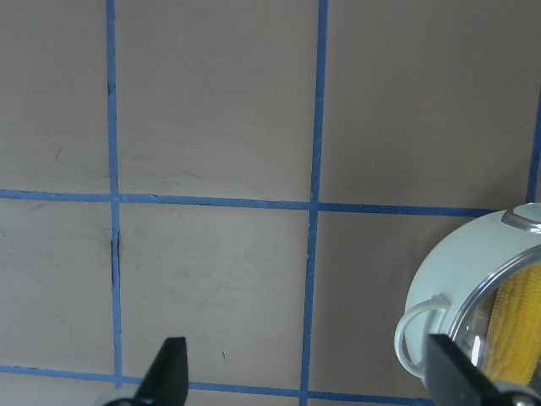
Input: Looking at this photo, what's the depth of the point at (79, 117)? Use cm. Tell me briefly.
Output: 46.1 cm.
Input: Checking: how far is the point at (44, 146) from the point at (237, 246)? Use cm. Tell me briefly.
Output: Around 26.2 cm, point to point.
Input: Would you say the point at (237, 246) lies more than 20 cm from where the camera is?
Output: yes
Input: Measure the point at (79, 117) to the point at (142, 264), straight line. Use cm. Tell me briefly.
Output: Close to 18.9 cm.
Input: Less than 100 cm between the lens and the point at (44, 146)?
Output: yes
